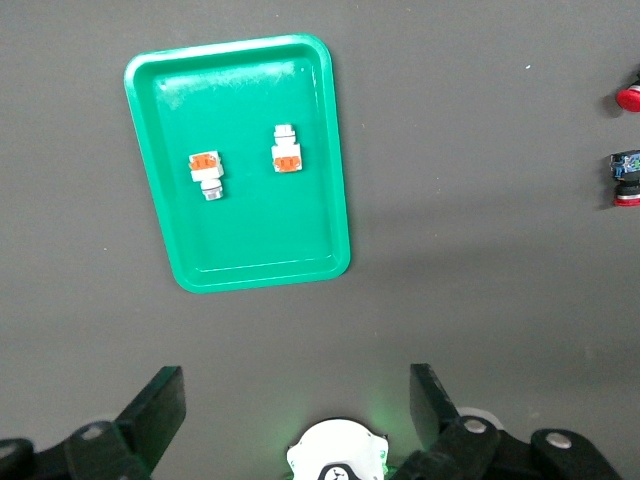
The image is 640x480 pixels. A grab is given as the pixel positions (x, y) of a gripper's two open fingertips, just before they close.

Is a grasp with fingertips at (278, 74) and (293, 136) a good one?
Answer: No

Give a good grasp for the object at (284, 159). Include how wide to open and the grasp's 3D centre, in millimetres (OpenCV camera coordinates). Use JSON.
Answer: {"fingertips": [[266, 151], [306, 143]], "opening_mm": 57, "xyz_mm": [-50, -133, 533]}

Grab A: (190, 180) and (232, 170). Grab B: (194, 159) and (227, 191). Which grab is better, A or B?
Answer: A

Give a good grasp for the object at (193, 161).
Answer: [[190, 178], [232, 171]]

